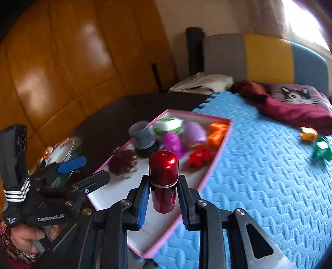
[request] does the tray at (190,176) sit closer to the lens than the surface at (78,184) does
Return a boolean.
[reply] false
[request] does the surface at (175,115) sit closer to the lens than the surface at (135,129) does
Return a boolean.
[reply] false
[request] does the surface at (209,98) sit closer to the lens than the surface at (260,136) does
Return a boolean.
[reply] false
[request] does the surface at (76,208) sit closer to the lens than the surface at (138,78) does
Return a boolean.
[reply] true
[request] Can you estimate how far the surface at (260,136) is from the tray at (190,176), in centimeters? Round it.
[reply] 19
